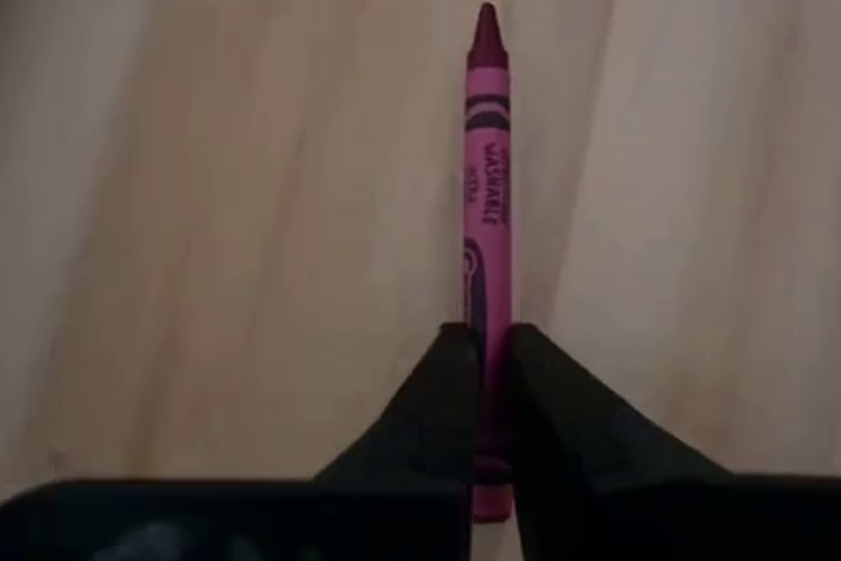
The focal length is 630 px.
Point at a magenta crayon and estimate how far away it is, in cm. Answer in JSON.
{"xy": [486, 177], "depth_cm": 11.2}
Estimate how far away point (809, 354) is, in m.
0.121
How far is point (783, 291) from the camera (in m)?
0.123
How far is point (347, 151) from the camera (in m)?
0.127
